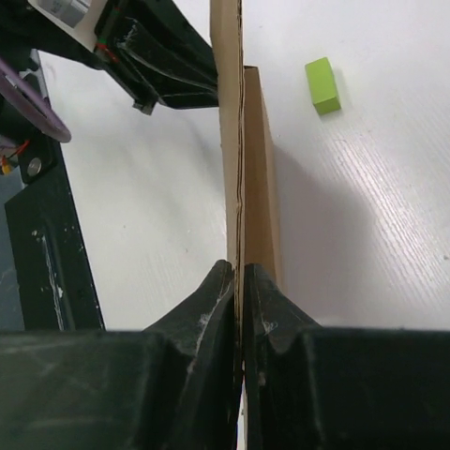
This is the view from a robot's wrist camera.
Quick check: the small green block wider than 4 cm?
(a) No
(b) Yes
a
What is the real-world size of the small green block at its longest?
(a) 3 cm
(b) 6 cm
b
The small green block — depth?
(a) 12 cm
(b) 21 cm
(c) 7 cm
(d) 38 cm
d
